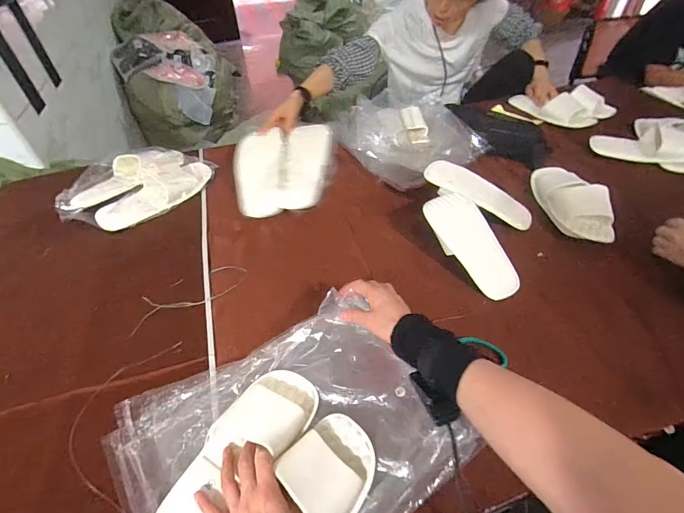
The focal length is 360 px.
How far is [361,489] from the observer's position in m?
0.413

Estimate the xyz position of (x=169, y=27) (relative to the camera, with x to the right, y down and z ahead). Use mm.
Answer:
(-1111, -1469, 2282)

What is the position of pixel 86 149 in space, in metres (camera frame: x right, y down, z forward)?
(-1.097, -0.457, 1.524)

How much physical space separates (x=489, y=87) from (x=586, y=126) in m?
0.414

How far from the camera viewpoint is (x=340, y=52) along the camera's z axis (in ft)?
3.481

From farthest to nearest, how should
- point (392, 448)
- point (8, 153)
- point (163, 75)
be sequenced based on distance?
point (163, 75), point (8, 153), point (392, 448)

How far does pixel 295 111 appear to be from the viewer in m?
0.941

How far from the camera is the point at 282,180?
2.660 ft

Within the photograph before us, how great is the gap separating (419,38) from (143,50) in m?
1.801

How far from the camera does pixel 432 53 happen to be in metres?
1.171

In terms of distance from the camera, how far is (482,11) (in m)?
1.118

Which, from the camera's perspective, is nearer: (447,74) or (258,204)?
(258,204)

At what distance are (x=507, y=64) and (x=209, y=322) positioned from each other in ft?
4.257

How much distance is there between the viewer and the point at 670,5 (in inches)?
62.51

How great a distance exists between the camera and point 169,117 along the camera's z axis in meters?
2.045

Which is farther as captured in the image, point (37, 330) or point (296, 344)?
point (37, 330)

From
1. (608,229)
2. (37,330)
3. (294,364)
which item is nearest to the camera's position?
(294,364)

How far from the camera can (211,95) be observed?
7.097 feet

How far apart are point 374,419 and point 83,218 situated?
74.9cm

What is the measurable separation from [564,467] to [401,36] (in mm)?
1202

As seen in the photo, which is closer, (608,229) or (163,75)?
(608,229)

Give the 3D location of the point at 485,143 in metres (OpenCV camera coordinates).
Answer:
(0.355, -0.280, 0.881)

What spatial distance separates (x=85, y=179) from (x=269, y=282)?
54.8cm
